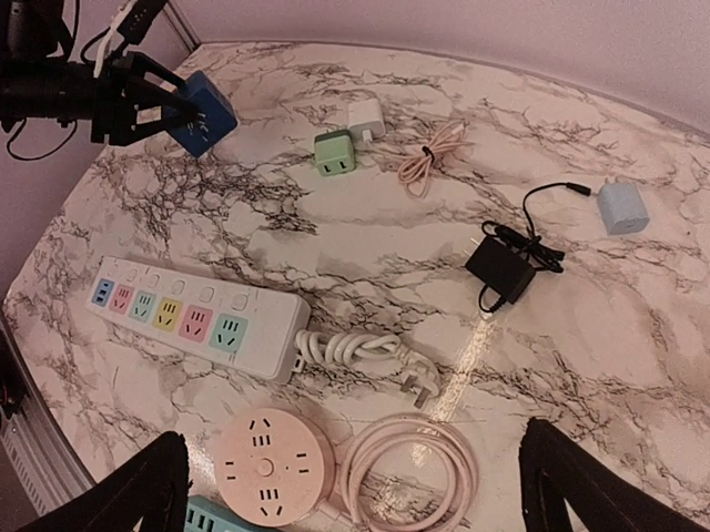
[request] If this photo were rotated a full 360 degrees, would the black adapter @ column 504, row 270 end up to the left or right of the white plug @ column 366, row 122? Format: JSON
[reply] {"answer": "right"}
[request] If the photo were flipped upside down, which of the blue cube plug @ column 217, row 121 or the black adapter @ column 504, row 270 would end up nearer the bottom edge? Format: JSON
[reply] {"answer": "the blue cube plug"}
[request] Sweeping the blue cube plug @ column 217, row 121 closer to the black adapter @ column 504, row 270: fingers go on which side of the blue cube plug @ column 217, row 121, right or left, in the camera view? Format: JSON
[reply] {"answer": "left"}
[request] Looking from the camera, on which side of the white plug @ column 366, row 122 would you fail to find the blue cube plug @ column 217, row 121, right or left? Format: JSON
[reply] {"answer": "right"}
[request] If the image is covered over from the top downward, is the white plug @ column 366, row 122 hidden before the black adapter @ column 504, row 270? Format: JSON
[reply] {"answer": "yes"}
